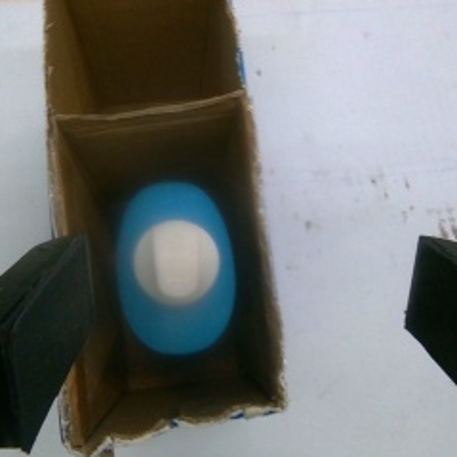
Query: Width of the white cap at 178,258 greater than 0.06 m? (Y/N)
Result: N
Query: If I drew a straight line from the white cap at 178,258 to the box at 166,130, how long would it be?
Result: 0.09 m
